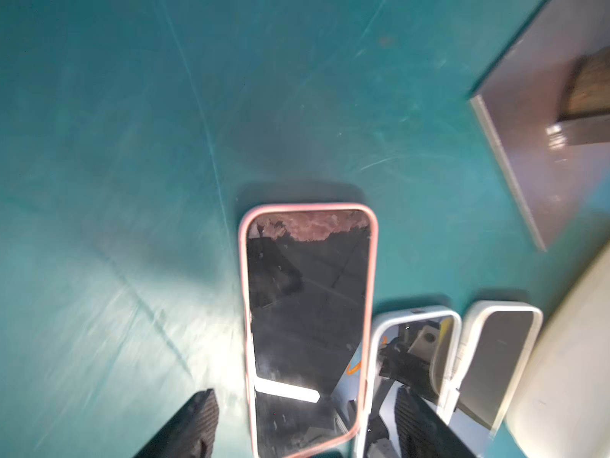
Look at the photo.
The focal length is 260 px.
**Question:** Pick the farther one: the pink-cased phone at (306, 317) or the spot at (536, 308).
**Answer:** The spot at (536, 308) is farther.

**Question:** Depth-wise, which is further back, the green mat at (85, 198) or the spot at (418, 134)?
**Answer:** The spot at (418, 134) is deeper.

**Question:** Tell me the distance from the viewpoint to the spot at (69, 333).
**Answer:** That's 4.5 inches.

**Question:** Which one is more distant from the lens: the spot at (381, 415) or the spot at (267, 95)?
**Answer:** The spot at (381, 415) is more distant.

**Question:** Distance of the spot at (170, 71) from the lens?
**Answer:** 4.3 inches or so.

